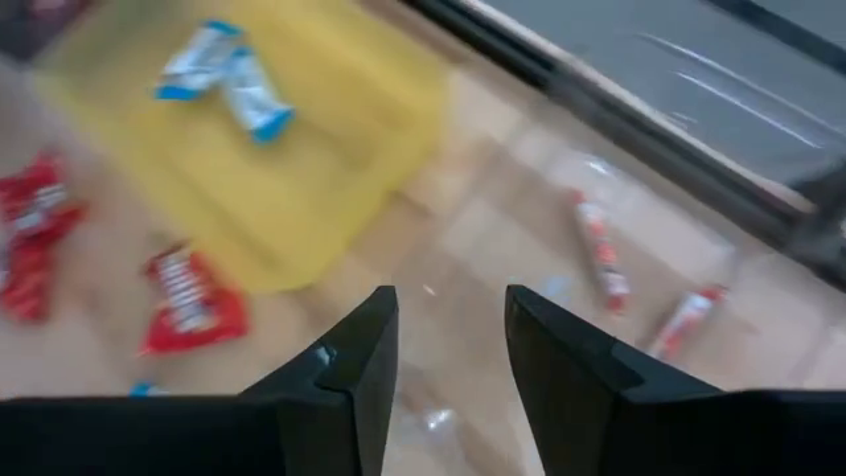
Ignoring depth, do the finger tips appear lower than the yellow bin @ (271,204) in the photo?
Yes.

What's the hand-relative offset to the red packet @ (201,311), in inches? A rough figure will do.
Left by 6 inches; down by 4 inches; forward by 6 inches.

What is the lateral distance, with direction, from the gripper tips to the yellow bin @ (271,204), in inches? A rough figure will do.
Left by 5 inches.

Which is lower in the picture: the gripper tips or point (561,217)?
The gripper tips.

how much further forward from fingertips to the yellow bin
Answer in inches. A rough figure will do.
9 inches.

